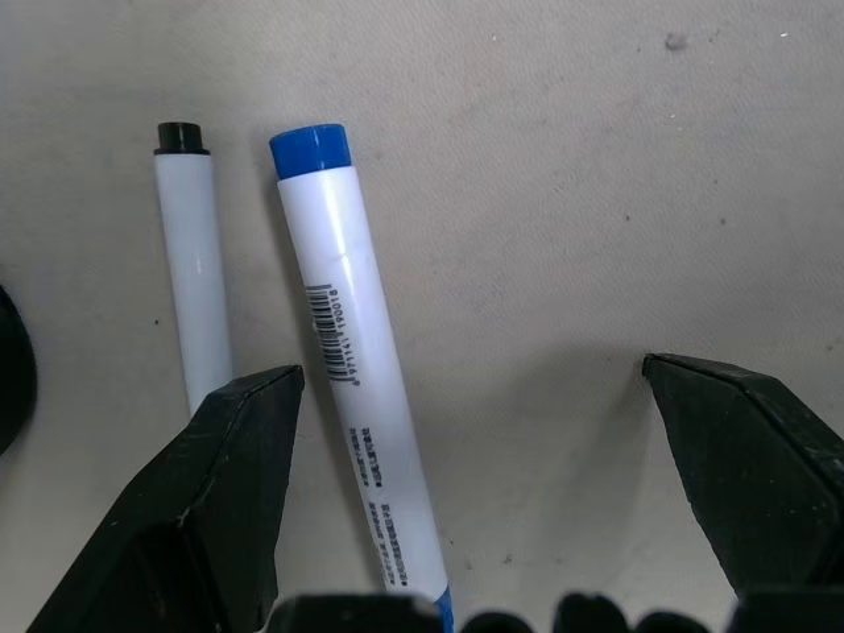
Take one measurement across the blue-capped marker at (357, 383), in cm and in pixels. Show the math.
Actual span ~ 1.4 cm
Endpoints: (333, 390), (402, 373)
Span in pixels = sqrt((402 - 333)**2 + (390 - 373)**2) = 71 px
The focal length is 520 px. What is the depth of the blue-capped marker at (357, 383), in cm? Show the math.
Distance from the camera = focal length * actual span / span in pixels = 520 * 1.4 / 71 = 10.3 cm
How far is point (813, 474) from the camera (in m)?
0.062
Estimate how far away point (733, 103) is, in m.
0.092
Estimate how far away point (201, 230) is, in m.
0.091
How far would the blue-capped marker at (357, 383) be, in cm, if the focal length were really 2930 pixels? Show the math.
Distance from the camera = focal length * actual span / span in pixels = 2930 * 1.4 / 71 = 57.8 cm
